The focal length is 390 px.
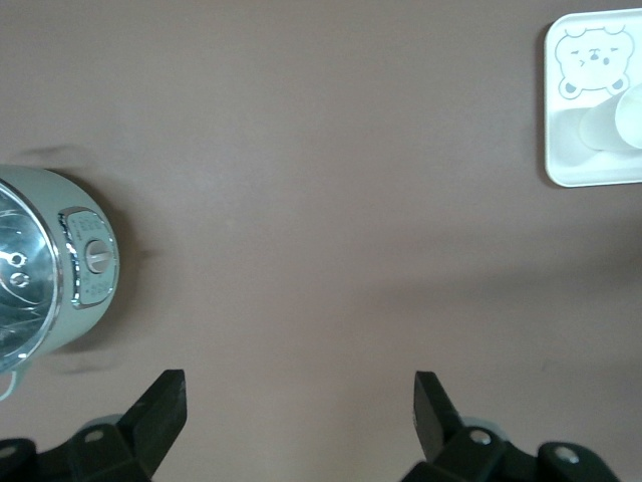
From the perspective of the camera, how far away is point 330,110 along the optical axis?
0.524 m

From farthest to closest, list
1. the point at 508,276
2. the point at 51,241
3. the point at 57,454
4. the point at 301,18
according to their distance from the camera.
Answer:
1. the point at 508,276
2. the point at 301,18
3. the point at 51,241
4. the point at 57,454

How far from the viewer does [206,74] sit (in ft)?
1.709

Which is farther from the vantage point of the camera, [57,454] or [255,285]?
[255,285]

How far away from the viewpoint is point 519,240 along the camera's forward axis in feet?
1.771

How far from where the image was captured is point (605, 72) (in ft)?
1.683

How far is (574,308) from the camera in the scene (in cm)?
54.9

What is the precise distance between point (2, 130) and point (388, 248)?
1.829 feet

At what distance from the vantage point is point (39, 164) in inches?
21.12

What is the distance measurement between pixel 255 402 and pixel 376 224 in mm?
314

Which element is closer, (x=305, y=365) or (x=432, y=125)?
(x=432, y=125)

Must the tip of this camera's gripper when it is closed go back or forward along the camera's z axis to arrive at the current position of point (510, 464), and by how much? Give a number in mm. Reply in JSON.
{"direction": "back", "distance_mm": 64}

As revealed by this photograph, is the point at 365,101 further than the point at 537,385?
No

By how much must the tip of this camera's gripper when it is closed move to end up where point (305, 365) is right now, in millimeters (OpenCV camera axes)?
(-17, 111, 399)

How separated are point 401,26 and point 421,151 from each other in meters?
0.165

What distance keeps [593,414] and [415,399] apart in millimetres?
581

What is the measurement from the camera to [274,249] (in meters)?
0.546

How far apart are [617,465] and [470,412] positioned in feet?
0.766

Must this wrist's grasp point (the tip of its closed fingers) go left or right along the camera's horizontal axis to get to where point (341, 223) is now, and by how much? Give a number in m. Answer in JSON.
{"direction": "right", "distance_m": 0.034}

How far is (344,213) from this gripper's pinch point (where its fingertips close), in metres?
0.392

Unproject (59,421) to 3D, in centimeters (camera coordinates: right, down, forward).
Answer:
(-39.7, 26.4, 57.8)

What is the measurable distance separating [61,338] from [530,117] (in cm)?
65.9

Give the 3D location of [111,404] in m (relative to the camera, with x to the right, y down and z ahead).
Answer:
(-0.316, 0.236, 0.574)

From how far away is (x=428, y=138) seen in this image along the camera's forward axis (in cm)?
52.7

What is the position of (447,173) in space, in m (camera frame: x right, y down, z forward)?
(0.169, -0.099, 0.531)

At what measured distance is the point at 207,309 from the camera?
55.7 centimetres

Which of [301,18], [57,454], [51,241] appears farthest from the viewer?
[301,18]
